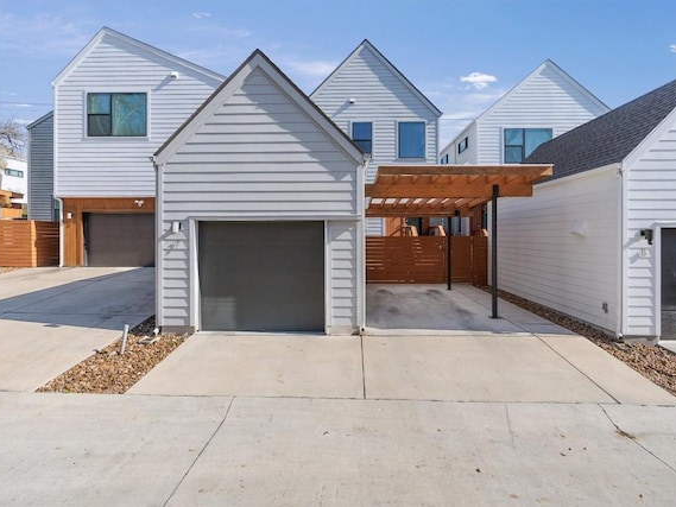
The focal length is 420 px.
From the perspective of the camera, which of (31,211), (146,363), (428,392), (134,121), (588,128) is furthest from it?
(31,211)

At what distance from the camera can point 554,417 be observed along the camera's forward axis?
418 cm

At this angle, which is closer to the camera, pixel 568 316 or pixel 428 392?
pixel 428 392

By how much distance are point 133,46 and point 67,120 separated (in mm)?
3525

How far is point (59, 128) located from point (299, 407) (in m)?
15.5

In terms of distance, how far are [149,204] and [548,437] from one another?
14894 millimetres

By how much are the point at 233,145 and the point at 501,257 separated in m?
8.79

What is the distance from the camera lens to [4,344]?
6.52 meters

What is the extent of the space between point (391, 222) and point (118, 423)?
43.4ft

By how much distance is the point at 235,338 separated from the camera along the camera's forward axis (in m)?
7.00

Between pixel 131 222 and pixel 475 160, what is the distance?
14.1 metres

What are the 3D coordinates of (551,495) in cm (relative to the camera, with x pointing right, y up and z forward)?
(152, -173, 291)

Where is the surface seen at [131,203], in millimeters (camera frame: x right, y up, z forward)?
(-7461, 1805, 15253)

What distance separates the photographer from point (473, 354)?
242 inches

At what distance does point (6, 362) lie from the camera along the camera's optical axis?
19.0 feet

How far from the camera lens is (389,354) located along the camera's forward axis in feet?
20.3

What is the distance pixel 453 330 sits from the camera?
7.44 meters

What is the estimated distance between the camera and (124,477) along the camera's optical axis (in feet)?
10.5

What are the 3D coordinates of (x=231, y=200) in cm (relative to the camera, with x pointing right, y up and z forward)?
(-185, 93, 727)

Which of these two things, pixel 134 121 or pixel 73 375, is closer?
pixel 73 375

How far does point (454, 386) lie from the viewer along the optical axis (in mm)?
4975

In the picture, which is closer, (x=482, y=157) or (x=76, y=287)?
(x=76, y=287)

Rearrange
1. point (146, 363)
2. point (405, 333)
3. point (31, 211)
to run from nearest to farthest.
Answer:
1. point (146, 363)
2. point (405, 333)
3. point (31, 211)
